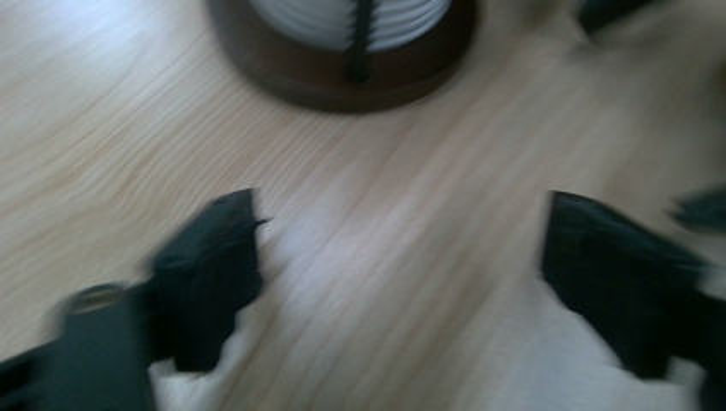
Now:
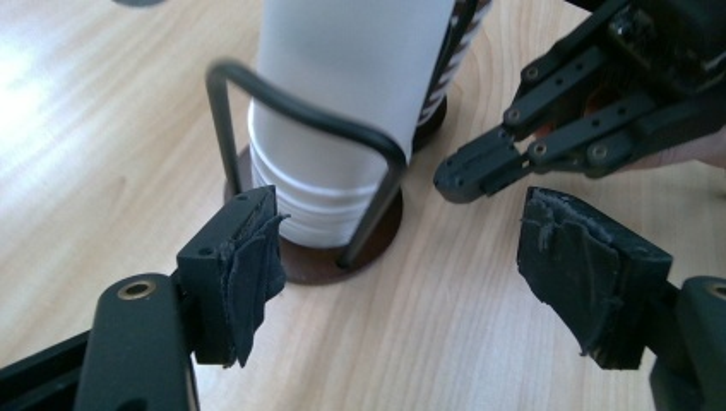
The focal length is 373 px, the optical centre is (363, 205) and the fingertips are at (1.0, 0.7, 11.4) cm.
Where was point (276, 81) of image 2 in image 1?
out of view
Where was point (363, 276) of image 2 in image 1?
[389, 116]
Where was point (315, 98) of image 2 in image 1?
out of view
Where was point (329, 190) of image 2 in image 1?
out of view
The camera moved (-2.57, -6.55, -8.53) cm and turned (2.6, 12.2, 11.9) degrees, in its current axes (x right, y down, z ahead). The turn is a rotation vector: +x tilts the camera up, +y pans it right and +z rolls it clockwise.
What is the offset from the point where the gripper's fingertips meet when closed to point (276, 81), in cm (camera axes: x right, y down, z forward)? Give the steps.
In image 1: out of view, so can't triangulate
Depth ≈ 12.5 cm
Right of the camera = (x − centre x) × depth / focal length = (276 − 363) × 12.5 / 373 = -2.9 cm
Down from the camera = (y − centre y) × depth / focal length = (81 − 205) × 12.5 / 373 = -4.2 cm
Offset = (right, down, depth) − fingertips = (-2.9, -4.2, 12.5) − (1.0, 0.7, 11.4) = (-3.9, -4.9, 1.1) cm
Between the fingers? no
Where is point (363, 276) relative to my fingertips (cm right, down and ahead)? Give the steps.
In image 1: (389, 116)
Lens distortion: small
With the camera's turn undone = (389, 116) rotated by (-2.6, -12.2, -11.9) degrees = (293, 137)
Parallax in y = 137 − 276 = -139 px
Pixels from centre = 137 − 205 = -68 px
Depth = (focal length × move down − pixels from centre × move ahead) / parallax = (373 × (-6.55) − (-68) × (-8.53)) / (-139) = (-2443.15 − 580.04) / (-139) = -3023.19 / (-139) = 21.7 cm
Right of the camera = (x − centre x) × depth / focal length = (363 − 363) × 21.7 / 373 = 0.0 cm
Down from the camera = (y − centre y) × depth / focal length = (276 − 205) × 21.7 / 373 = 4.1 cm
Offset = (right, down, depth) − fingertips = (0.0, 4.1, 21.7) − (1.0, 0.7, 11.4) = (-1.0, 3.4, 10.3) cm
Between the fingers? no
